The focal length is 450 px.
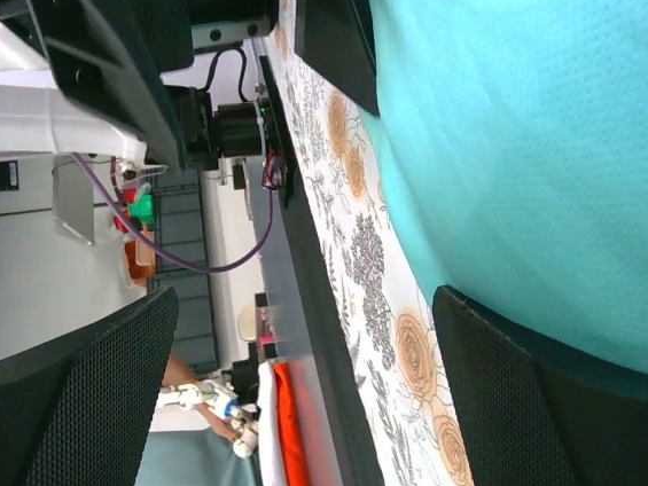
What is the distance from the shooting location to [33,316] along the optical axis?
8.852 ft

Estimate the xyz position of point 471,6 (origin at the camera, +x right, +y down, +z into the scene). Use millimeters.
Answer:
(36, -57, 108)

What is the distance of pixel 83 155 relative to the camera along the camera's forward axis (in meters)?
0.455

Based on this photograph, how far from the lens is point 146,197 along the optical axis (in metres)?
2.805

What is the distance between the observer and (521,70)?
97 mm

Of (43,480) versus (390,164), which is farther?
(390,164)

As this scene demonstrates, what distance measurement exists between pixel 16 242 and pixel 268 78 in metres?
3.041

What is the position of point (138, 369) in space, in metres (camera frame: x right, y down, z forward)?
(-0.047, 0.032, 0.112)

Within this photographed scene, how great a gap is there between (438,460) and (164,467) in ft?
3.822

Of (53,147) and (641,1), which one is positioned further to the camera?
(53,147)

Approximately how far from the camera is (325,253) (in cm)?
34.8

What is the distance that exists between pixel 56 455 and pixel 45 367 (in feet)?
0.050

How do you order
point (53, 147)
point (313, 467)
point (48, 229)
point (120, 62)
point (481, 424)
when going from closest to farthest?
point (481, 424)
point (120, 62)
point (53, 147)
point (313, 467)
point (48, 229)

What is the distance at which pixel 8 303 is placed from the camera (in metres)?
2.709

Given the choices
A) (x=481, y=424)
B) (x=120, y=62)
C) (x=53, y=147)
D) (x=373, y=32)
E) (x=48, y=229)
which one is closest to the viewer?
(x=481, y=424)

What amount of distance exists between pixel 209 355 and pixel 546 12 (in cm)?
258.8

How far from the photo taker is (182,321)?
255.5 centimetres

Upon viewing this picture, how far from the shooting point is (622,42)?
0.250 feet

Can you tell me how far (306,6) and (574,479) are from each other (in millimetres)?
198

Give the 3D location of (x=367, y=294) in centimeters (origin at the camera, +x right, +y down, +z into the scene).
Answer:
(2.5, 2.9, 25.9)

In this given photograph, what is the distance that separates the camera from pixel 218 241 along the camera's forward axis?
271.2cm

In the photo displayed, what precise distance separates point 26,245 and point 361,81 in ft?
10.828

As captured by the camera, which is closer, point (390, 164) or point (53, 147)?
point (390, 164)
